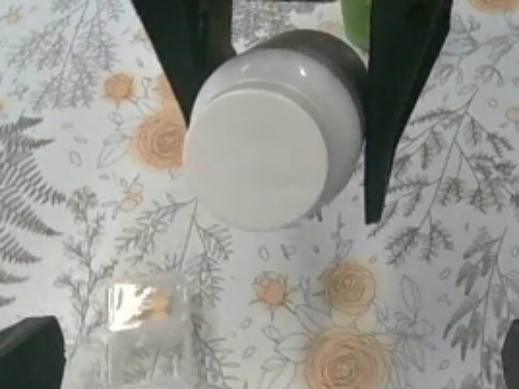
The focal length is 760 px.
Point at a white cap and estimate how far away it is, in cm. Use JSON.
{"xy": [274, 138], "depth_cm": 19.3}
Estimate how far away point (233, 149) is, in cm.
19.6
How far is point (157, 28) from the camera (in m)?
0.224
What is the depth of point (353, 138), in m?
0.212
